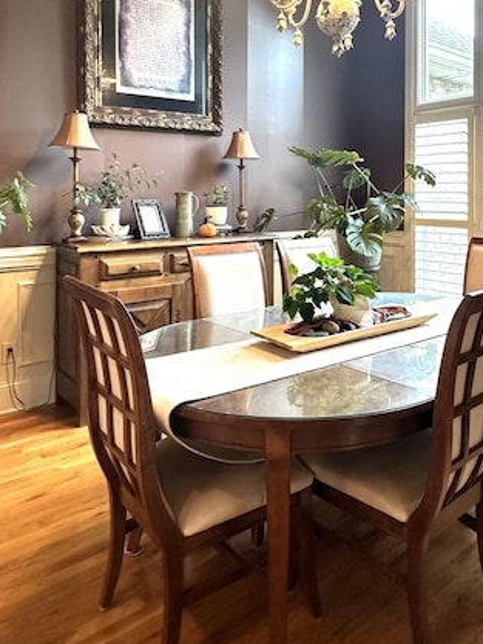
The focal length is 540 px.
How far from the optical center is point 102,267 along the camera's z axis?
10.1 ft

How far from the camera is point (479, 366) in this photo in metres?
1.49

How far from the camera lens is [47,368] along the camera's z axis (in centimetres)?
349

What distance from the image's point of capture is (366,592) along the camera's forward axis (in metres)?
1.96

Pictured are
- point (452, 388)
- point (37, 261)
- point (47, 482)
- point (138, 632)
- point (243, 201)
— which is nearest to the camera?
point (452, 388)

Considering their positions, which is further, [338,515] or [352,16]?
[338,515]

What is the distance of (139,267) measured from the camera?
10.3 feet

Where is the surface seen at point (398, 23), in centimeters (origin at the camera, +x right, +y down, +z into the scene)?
(136, -256, 411)

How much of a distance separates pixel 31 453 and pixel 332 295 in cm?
179

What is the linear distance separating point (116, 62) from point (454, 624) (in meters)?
3.25

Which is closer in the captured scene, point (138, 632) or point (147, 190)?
point (138, 632)

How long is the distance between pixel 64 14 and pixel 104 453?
2669mm

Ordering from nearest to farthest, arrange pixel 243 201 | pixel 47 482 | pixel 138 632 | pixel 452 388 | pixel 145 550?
pixel 452 388, pixel 138 632, pixel 145 550, pixel 47 482, pixel 243 201

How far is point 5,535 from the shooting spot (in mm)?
2341

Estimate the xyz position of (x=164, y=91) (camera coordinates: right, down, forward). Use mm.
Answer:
(-526, -1581, 3471)

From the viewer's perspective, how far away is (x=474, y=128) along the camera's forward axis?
146 inches

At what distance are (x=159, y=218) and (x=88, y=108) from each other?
0.82 metres

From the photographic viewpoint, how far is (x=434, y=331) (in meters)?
2.09

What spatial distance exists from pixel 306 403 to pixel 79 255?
6.46 ft

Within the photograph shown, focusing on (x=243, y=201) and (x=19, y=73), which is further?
(x=243, y=201)

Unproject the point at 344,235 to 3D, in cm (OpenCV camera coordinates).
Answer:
(85, -73, 427)

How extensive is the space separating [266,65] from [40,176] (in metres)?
1.96

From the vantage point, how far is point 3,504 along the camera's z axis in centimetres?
255
